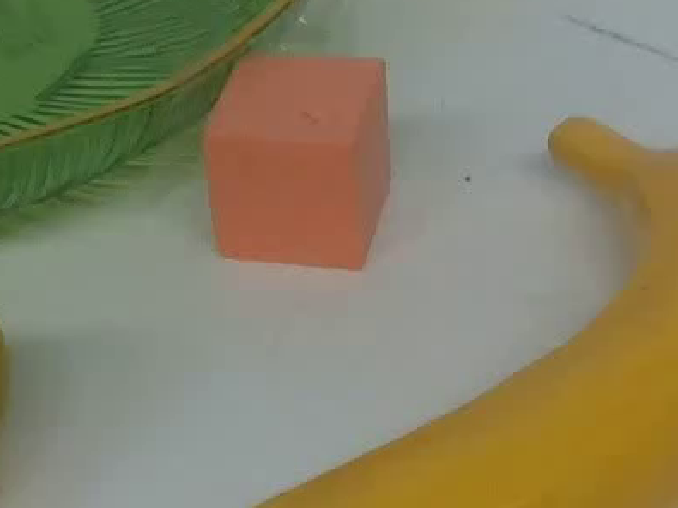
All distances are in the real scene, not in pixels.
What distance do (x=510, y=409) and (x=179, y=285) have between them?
10.9 cm

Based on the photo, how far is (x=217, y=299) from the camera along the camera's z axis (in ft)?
1.156

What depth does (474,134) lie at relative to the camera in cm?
39.9

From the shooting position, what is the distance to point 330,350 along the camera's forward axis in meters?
0.335

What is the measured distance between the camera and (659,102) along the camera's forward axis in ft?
1.330

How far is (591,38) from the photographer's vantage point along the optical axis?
0.433m

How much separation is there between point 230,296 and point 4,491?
0.240 ft

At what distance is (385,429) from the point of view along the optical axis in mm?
315

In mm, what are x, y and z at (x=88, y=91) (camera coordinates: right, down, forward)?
(-68, -44, 426)

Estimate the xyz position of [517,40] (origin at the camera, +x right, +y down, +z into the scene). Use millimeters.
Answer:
(48, -58, 434)

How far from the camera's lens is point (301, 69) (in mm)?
361

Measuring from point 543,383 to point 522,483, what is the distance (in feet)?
0.079

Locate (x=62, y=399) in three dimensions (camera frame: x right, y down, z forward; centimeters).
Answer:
(-5.9, 3.1, 32.8)

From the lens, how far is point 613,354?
28.3 cm

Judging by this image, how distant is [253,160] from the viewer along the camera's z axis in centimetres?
34.5

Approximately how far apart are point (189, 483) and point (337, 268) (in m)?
0.073
